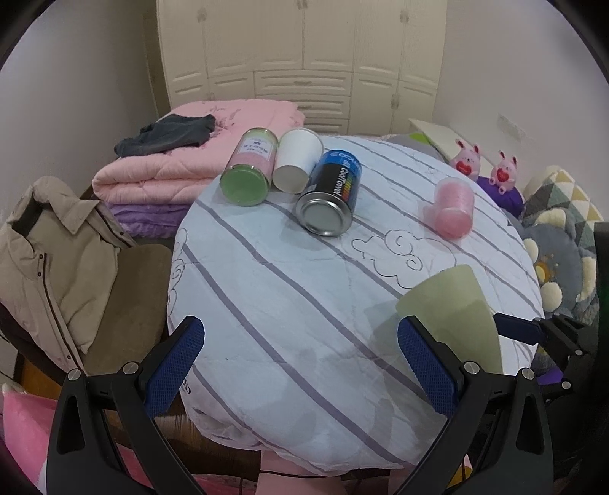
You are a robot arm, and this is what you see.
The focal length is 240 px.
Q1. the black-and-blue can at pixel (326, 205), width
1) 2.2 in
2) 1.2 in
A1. 1

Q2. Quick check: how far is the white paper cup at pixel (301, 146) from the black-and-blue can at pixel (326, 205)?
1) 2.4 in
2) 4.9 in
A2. 2

